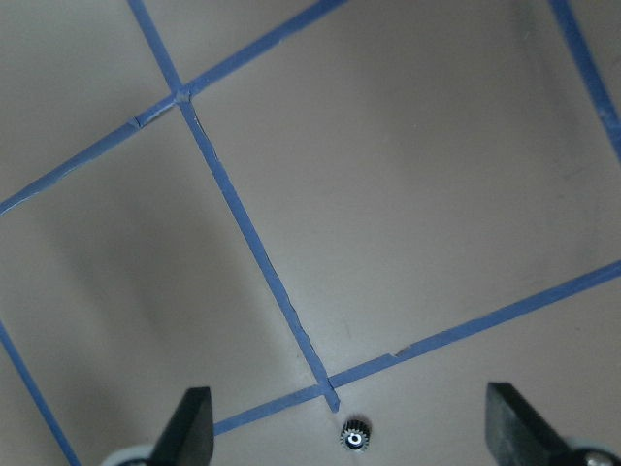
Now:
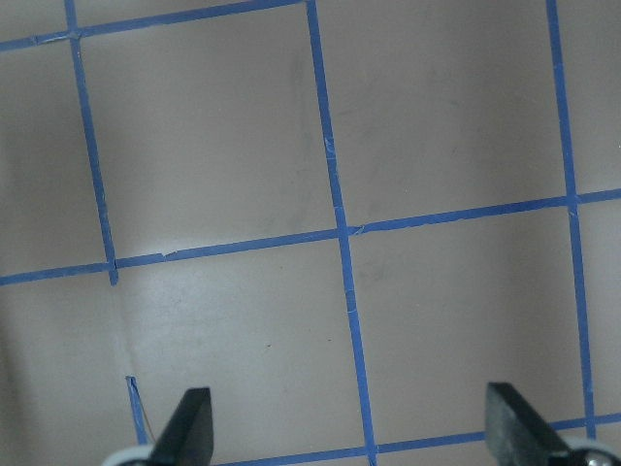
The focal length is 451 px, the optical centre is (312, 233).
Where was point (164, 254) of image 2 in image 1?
[393, 354]
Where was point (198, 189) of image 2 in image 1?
[415, 252]
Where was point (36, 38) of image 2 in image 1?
[137, 119]
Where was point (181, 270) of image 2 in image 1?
[424, 369]
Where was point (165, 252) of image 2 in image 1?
[394, 351]
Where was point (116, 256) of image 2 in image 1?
[329, 373]
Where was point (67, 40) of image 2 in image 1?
[175, 107]
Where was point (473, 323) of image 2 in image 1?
out of view
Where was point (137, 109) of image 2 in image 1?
[296, 167]
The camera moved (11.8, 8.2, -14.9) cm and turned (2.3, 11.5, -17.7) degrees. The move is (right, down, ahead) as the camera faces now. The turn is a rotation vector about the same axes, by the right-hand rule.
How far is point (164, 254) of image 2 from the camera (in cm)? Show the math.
Match in image 1: (393, 354)
Lens distortion: small
Without the rotation = (393, 354) rotated by (-2.3, -11.5, 17.7) degrees = (260, 378)
Disparity in y = 378 - 254 = 124 px
Pixels from centre = 378 - 233 = 145 px
Depth = (focal length · move down - pixels from centre · move ahead) / disparity = (451 · 8.2 - 145 · (-14.9)) / 124 = (3698.2 - (-2160.5)) / 124 = 5858.7 / 124 = 47.2 cm
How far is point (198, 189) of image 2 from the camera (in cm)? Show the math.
Match in image 1: (415, 252)
Lens distortion: small
Without the rotation = (415, 252) rotated by (-2.3, -11.5, 17.7) degrees = (311, 285)
Disparity in x = 311 - 198 = 113 px
Pixels from centre = 311 - 312 = -1 px
Depth = (focal length · move right - pixels from centre · move ahead) / disparity = (451 · 11.8 - (-1) · (-14.9)) / 113 = (5321.8 - 14.9) / 113 = 5306.9 / 113 = 47.0 cm
